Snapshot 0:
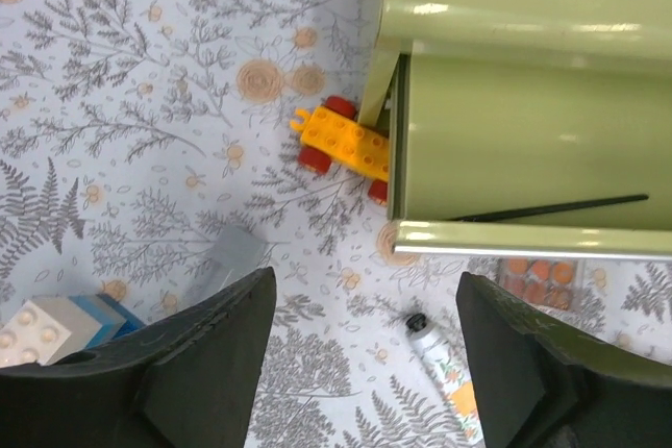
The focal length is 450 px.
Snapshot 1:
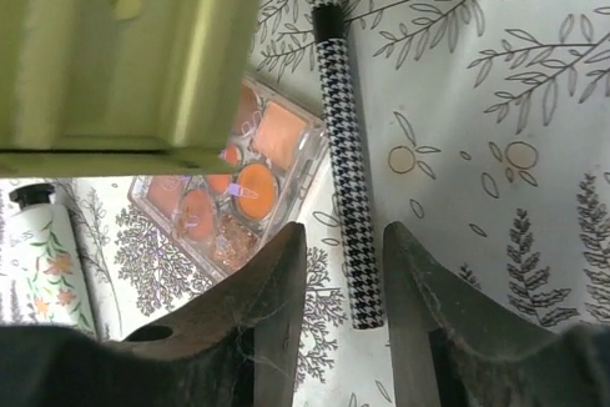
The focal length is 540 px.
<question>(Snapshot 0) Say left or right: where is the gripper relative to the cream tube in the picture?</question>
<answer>left</answer>
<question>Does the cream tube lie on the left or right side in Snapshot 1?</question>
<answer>left</answer>
